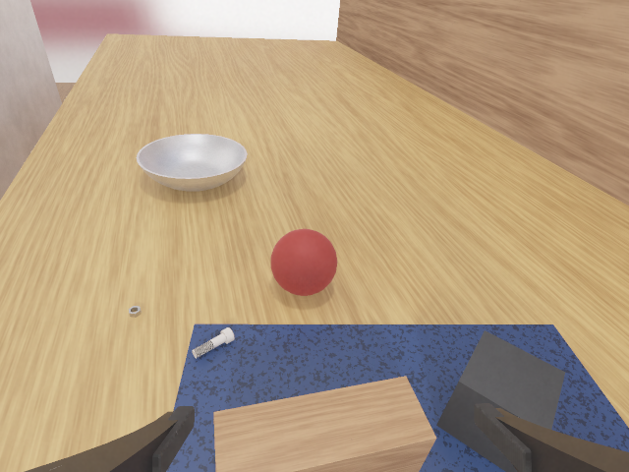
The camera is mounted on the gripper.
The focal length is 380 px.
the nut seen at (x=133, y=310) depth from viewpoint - 35.7 cm
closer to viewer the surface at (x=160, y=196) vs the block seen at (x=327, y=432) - the block seen at (x=327, y=432)
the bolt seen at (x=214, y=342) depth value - 32.4 cm
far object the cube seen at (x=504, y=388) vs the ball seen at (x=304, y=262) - the ball
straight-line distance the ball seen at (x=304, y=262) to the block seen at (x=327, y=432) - 15.4 cm
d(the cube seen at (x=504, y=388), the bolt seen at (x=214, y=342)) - 22.2 cm
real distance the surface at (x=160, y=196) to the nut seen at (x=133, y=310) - 21.3 cm
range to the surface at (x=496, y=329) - 37.2 cm
